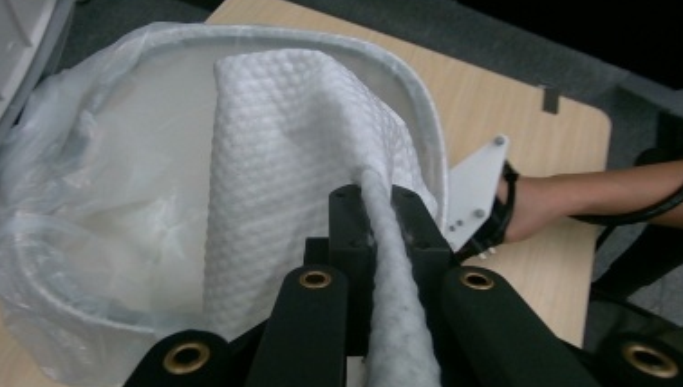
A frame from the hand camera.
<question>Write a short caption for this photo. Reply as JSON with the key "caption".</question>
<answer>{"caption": "A black gripper holding a white textured sheet over a lined bin"}</answer>
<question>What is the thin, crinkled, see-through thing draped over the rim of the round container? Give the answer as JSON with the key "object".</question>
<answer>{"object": "plastic bag"}</answer>
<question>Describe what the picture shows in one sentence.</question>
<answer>A black gripper pinches a white, textured sheet above a bin lined with a translucent plastic bag on a light wooden table, with a person's arm at the right.</answer>
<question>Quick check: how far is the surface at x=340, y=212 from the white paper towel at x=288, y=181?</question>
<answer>58 millimeters</answer>
